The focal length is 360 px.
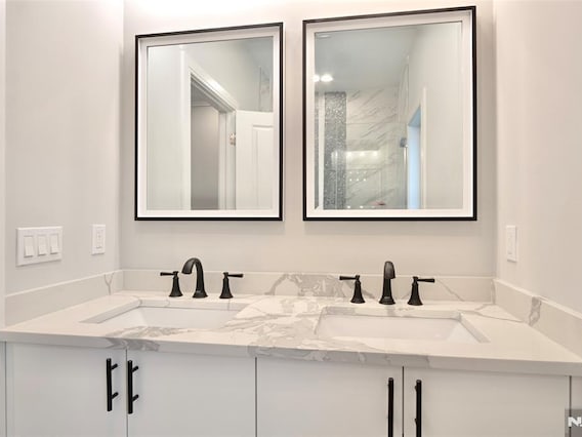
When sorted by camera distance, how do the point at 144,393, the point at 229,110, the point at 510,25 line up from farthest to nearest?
the point at 229,110 → the point at 510,25 → the point at 144,393

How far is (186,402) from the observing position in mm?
940

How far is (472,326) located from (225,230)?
0.97 meters

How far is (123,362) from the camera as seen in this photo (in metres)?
0.97

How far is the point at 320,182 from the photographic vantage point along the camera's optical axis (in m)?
1.43

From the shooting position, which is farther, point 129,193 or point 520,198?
point 129,193

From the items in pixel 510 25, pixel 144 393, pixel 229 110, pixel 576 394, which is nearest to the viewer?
pixel 576 394

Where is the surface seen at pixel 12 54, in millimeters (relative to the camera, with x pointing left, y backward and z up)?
(824, -1085, 485)

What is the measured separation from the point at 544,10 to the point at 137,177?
152 cm

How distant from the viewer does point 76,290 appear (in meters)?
1.31

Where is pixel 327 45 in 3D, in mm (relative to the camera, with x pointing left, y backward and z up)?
(-147, -1430, 694)

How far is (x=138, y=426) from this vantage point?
96 centimetres

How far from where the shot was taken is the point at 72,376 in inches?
39.8

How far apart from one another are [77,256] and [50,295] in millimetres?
170

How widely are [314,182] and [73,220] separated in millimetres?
895

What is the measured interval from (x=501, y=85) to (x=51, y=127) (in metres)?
1.55

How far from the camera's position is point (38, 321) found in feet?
3.67

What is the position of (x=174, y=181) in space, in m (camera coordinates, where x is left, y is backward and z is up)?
(0.50, -1.55, 0.16)

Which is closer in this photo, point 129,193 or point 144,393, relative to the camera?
point 144,393

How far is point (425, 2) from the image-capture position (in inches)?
53.6

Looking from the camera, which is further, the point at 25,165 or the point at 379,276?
the point at 379,276

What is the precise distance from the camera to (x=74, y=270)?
131cm

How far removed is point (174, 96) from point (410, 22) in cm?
100
